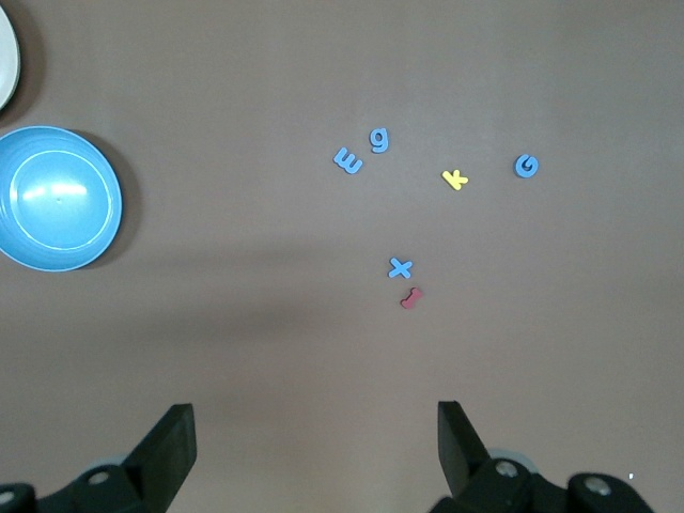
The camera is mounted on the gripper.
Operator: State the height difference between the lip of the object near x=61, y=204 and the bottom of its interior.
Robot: approx. 1.7 cm
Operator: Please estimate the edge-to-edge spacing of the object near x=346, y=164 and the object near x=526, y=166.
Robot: approx. 21.6 cm
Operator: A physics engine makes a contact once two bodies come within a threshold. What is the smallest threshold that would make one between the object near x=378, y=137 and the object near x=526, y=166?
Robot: approx. 18.3 cm
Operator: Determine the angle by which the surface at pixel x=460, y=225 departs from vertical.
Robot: approx. 90 deg
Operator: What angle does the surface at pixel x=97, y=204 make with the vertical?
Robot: approx. 88 deg
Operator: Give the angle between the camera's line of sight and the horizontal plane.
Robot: approx. 82 deg
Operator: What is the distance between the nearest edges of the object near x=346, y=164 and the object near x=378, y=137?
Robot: approx. 2.1 cm
